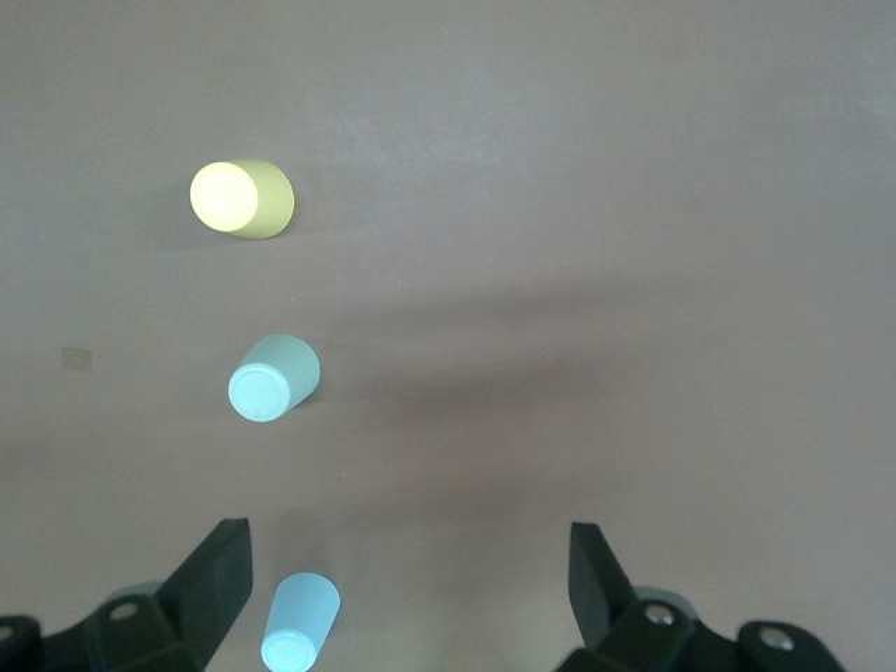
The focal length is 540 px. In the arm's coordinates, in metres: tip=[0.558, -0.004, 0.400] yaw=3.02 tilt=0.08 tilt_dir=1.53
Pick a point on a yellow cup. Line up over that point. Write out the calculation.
Yellow cup: at (244, 196)
Spot straight below the gripper: (434, 322)
Gap right in the image ≈ -0.155 m
Gap up in the image ≈ 0.121 m
Image right, in the arm's axes = (cos(yaw), sin(yaw)) = (cos(3.02), sin(3.02)) = (-0.993, 0.121)
Image up, in the arm's axes = (-sin(yaw), cos(yaw)) = (-0.121, -0.993)
Move = gap right × image right + gap up × image up = -0.155 × (-0.993, 0.121) + 0.121 × (-0.121, -0.993) = (0.139, -0.139) m
Target = tip + move = (0.558, -0.004) + (0.139, -0.139) = (0.697, -0.143) m
Distance to move = √(0.139² + (-0.139)²) = 0.197 m
Lined up to begin with (within 0.02 m)? 0.197 ≥ 0.02, so no
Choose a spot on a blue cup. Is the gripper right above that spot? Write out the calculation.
Blue cup: at (277, 374)
Spot straight below the gripper: (434, 322)
Gap right in the image ≈ -0.140 m
Gap up in the image ≈ -0.033 m
Image right, in the arm's axes = (cos(yaw), sin(yaw)) = (cos(3.02), sin(3.02)) = (-0.993, 0.121)
Image up, in the arm's axes = (-sin(yaw), cos(yaw)) = (-0.121, -0.993)
Move = gap right × image right + gap up × image up = -0.140 × (-0.993, 0.121) + (-0.033) × (-0.121, -0.993) = (0.143, 0.016) m
Target = tip + move = (0.558, -0.004) + (0.143, 0.016) = (0.701, 0.012) m
Distance to move = √(0.143² + 0.016²) = 0.144 m
Lined up (within 0.02 m)? 0.144 ≥ 0.02, so no
